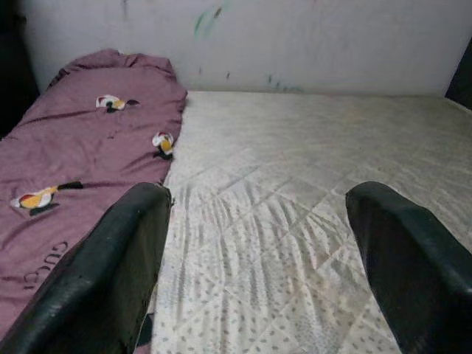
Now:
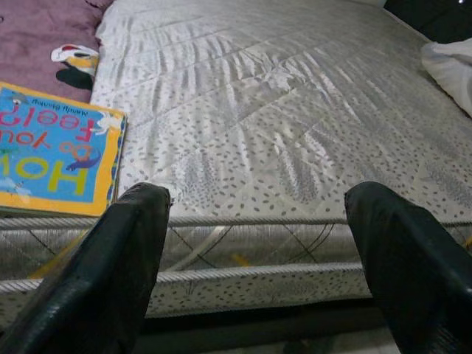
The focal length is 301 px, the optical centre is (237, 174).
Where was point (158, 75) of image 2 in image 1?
[222, 287]
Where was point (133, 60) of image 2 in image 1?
[195, 264]
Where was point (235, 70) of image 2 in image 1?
[307, 252]
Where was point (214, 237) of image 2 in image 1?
out of view
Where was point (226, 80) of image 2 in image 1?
[300, 278]
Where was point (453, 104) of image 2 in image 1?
out of view
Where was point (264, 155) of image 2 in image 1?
out of view
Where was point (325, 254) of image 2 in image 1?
out of view
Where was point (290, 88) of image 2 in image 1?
hidden
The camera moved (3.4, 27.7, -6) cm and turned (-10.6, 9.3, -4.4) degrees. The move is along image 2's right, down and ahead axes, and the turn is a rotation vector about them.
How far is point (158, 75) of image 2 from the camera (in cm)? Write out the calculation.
Same point in image 1: (222, 287)
Lens distortion: small
With the camera's turn undone = (222, 287) rotated by (10.6, -9.3, 4.4) degrees = (168, 225)
Disparity in y = 225 - 75 = 150 px
Pixels from centre = 225 - 174 = 51 px
Depth = (focal length * move down - pixels from centre * move ahead) / disparity = (301 * 27.7 - 51 * (-6)) / 150 = (8337.7 - (-306)) / 150 = 8643.7 / 150 = 57.6 cm
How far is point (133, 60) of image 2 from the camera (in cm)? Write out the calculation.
Same point in image 1: (195, 264)
Lens distortion: small
With the camera's turn undone = (195, 264) rotated by (10.6, -9.3, 4.4) degrees = (141, 203)
Disparity in y = 203 - 60 = 143 px
Pixels from centre = 203 - 174 = 29 px
Depth = (focal length * move down - pixels from centre * move ahead) / disparity = (301 * 27.7 - 29 * (-6)) / 143 = (8337.7 - (-174)) / 143 = 8511.7 / 143 = 59.5 cm
